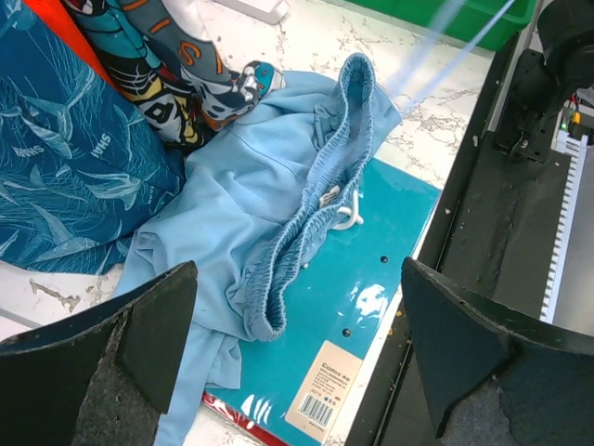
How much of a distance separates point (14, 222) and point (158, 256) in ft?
0.528

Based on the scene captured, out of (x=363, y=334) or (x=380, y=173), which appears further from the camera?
(x=380, y=173)

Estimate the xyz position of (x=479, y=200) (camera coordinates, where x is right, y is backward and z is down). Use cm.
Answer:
(21.9, -44.8, -3.0)

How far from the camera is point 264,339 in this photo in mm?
306

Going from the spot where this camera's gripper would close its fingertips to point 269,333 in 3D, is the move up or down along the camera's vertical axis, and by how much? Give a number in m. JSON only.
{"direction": "down", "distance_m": 0.069}

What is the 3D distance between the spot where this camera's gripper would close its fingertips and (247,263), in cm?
18.2

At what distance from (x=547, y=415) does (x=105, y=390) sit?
0.089 m

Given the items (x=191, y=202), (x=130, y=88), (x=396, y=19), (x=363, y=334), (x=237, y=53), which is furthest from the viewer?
(x=396, y=19)

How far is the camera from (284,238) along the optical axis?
0.319 metres

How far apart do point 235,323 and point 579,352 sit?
0.303 metres

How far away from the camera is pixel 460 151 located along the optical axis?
48.3 centimetres

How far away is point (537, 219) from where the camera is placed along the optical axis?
43.7 centimetres

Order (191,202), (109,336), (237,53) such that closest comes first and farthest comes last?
(109,336) < (191,202) < (237,53)

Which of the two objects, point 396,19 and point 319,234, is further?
point 396,19

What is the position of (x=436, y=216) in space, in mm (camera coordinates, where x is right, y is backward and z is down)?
(167, -452, -10)

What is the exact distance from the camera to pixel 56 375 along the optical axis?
6.5 cm

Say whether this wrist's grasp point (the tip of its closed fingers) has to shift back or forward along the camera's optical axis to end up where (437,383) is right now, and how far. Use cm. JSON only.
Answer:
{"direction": "back", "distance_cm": 3.9}

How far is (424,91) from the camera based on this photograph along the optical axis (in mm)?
518

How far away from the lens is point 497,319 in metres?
0.086

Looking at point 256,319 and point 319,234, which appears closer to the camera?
point 256,319

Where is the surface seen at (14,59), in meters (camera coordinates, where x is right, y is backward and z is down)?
(-0.148, -0.185, -0.084)

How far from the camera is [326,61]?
0.534 metres

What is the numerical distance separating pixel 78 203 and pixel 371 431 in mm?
352

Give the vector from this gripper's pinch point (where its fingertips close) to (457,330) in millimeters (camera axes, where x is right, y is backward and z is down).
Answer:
(43, 54, 9)

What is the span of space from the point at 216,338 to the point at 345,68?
0.290 metres

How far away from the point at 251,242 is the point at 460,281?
0.242 metres

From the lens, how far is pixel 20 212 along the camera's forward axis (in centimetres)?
34.6
